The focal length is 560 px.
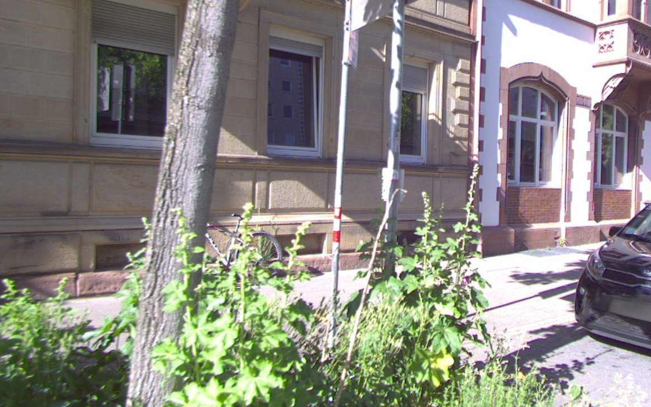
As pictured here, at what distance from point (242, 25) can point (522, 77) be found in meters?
9.86

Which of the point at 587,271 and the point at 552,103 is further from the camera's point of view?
the point at 552,103

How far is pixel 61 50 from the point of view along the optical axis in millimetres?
11928

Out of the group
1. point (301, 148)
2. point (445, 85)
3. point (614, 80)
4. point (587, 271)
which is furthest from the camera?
point (614, 80)

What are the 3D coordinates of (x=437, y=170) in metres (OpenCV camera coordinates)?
(2.04, -0.56, 9.91)

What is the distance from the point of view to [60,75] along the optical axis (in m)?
12.0

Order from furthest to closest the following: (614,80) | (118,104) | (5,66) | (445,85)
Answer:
(614,80) → (118,104) → (445,85) → (5,66)

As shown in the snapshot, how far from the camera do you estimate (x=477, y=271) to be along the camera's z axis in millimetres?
8793

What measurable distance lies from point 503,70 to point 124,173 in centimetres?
749

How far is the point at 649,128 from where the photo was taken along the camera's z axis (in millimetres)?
14501

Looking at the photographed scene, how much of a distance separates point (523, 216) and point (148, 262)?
789 centimetres

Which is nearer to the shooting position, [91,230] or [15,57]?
[15,57]

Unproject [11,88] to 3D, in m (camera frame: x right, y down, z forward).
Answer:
(-3.30, -1.18, 6.25)

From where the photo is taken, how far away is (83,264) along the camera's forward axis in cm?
667

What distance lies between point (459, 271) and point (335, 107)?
3143 mm

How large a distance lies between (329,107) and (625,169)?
1013 centimetres

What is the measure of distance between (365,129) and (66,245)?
4579 millimetres

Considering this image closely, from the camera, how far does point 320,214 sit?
2.30 metres

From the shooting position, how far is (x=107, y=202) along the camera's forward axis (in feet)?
22.5

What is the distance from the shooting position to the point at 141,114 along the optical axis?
33.3ft

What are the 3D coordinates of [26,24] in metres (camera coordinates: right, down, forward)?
(-3.18, -1.85, 6.29)

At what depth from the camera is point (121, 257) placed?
7.05m

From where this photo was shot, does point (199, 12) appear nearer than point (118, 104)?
Yes
